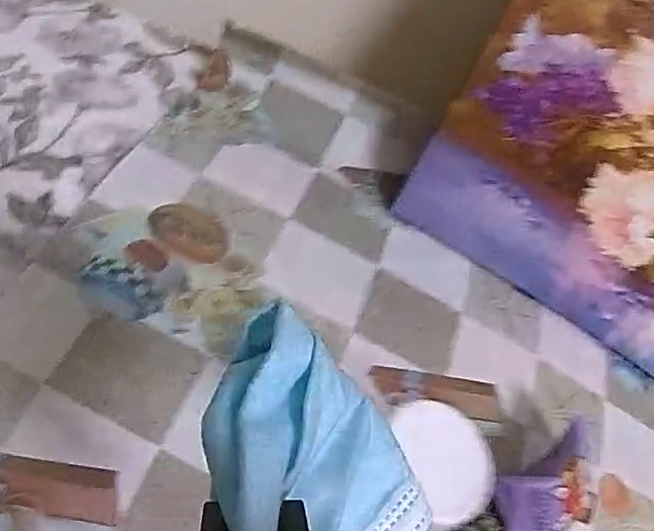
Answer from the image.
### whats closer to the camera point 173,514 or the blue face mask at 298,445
The blue face mask at 298,445

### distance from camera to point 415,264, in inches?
17.0 in

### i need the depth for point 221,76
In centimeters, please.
47.7 cm

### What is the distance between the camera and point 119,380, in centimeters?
29.8 cm

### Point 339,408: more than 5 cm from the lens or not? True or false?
True

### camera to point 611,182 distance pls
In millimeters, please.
407 mm

